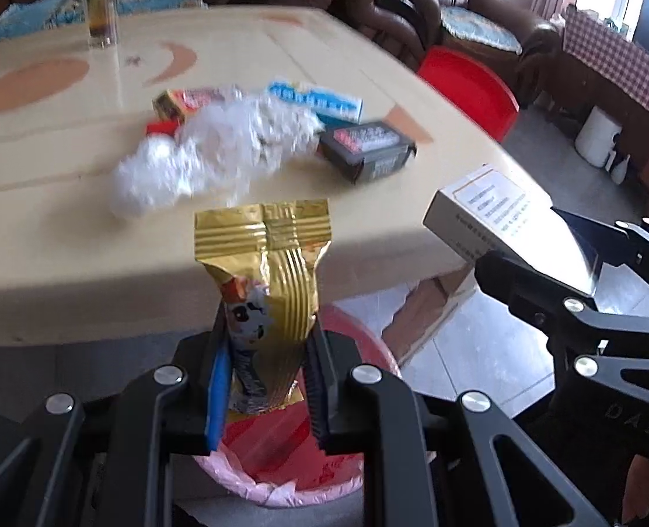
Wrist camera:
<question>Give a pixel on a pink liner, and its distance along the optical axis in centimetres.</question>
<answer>x=268, y=457, 55 cm</answer>
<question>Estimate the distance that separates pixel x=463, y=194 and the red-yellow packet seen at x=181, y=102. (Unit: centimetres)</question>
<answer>I get 28 cm.</answer>
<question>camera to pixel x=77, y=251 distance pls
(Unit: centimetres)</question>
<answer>The depth is 21 cm.</answer>
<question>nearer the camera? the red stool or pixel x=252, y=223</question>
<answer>Going with pixel x=252, y=223.</answer>
